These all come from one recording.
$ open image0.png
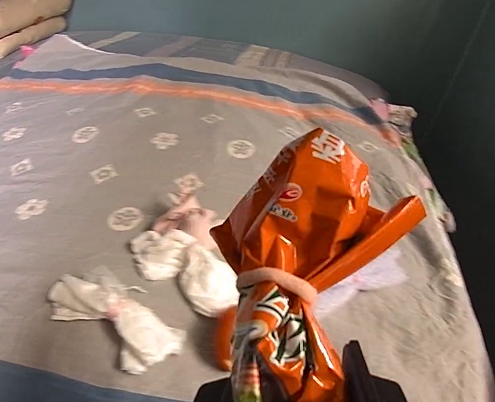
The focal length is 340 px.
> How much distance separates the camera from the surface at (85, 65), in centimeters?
81.5
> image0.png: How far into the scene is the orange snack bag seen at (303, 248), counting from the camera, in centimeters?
10.2
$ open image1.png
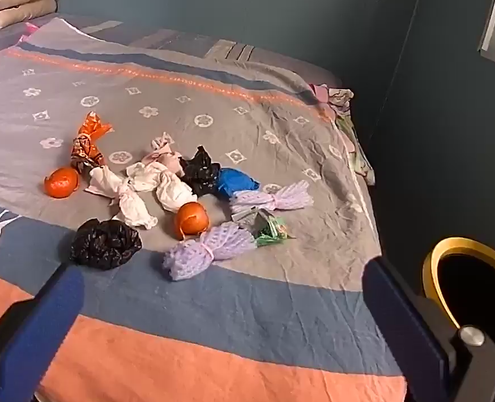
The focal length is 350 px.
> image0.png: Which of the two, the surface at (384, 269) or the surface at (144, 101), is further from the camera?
surface at (144, 101)
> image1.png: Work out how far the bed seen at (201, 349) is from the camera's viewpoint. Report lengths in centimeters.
34.7
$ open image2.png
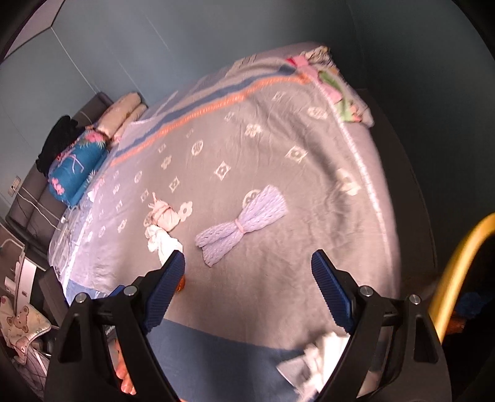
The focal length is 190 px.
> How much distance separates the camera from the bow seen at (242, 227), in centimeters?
27.6
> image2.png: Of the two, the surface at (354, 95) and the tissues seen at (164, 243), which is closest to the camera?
tissues seen at (164, 243)
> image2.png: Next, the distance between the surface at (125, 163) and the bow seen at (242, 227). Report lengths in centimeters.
75.4
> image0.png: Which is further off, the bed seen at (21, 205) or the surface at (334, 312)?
bed seen at (21, 205)
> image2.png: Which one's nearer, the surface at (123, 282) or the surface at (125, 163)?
surface at (123, 282)
